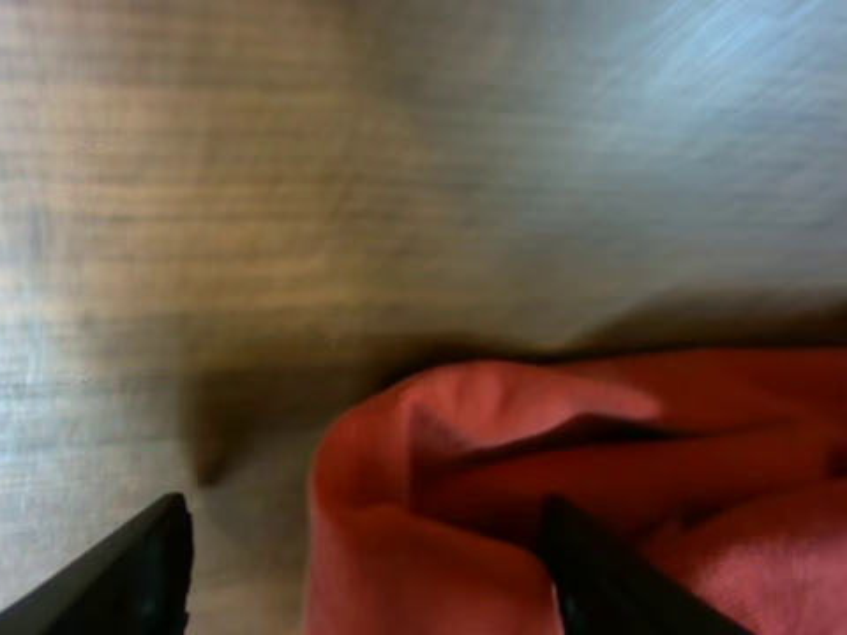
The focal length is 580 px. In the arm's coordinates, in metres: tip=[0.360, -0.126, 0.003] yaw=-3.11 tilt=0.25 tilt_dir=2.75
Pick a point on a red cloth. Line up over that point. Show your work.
Red cloth: pixel (768, 503)
Where the gripper would land: (344, 456)
Gap right in the image: about 0.069 m
Gap up in the image: about 0.001 m
Image right, in the arm's axes = (cos(yaw), sin(yaw)) = (cos(-3.11), sin(-3.11)) = (-1.000, -0.032)
Image up, in the arm's axes = (-sin(yaw), cos(yaw)) = (0.032, -1.000)
Move = gap right * image right + gap up * image up = 0.069 * (-1.000, -0.032) + 0.001 * (0.032, -1.000) = (-0.069, -0.003) m
Goal = tip + move = (0.360, -0.126) + (-0.069, -0.003) = (0.291, -0.129) m
Length of the move = sqrt((-0.069)^2 + (-0.003)^2) = 0.069 m
Lined up before moving (within 0.02 m)? 0.069 >= 0.02, so no
